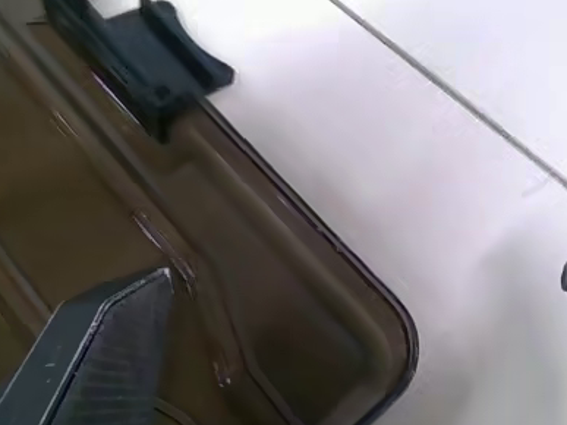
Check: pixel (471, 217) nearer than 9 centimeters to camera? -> No
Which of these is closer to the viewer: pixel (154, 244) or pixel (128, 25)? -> Pixel (154, 244)
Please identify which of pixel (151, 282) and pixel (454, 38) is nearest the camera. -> Pixel (151, 282)
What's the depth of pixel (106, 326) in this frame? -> 7.3 centimeters
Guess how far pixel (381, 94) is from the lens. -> 15.9 centimeters
